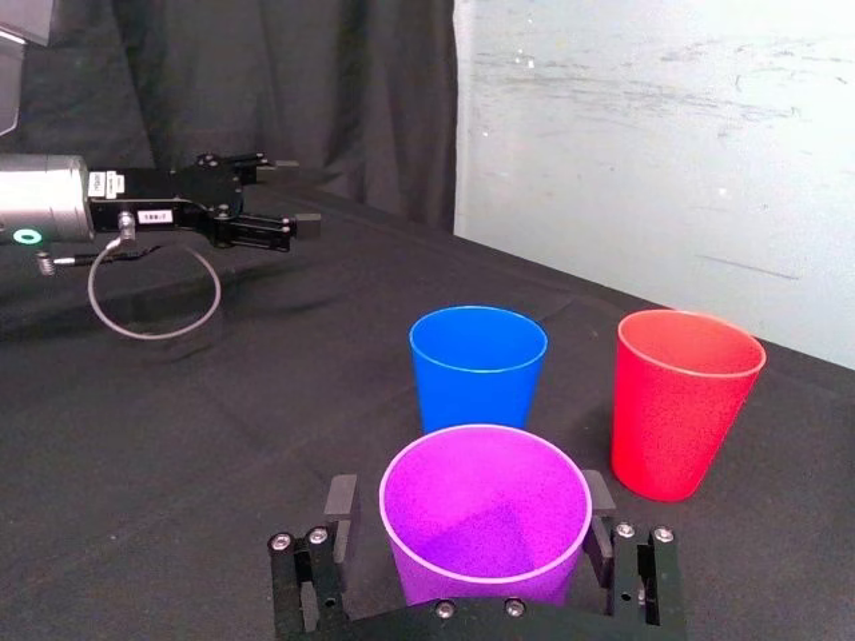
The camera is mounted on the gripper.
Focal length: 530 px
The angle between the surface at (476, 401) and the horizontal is 82 deg.
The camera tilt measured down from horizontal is 27 deg.
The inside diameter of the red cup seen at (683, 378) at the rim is 6.2 centimeters.
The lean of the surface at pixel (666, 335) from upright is 5 deg.
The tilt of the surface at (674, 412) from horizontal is 80 deg.
